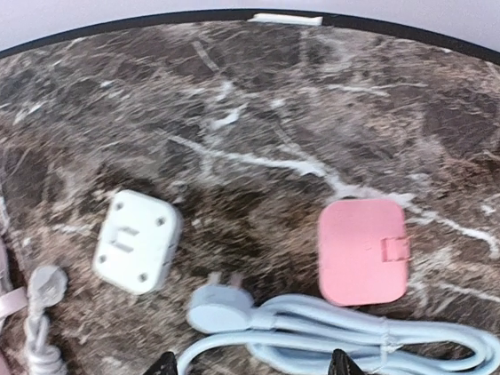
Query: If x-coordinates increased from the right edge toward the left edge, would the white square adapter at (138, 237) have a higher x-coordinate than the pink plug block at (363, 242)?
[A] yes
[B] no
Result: A
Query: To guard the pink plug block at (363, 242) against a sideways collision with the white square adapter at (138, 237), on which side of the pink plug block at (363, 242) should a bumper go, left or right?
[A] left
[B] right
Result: A
